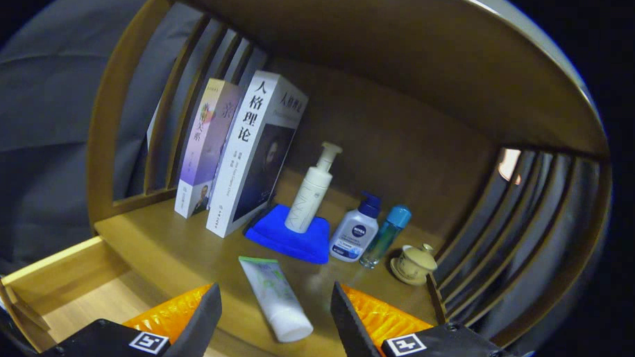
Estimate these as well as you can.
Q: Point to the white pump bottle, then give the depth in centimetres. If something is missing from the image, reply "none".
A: (x=312, y=190), 36cm
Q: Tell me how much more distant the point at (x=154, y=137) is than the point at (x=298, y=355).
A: roughly 10cm
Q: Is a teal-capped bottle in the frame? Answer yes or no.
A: yes
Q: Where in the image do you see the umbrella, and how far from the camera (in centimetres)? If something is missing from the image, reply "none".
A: none
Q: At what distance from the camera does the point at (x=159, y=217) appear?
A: roughly 28cm
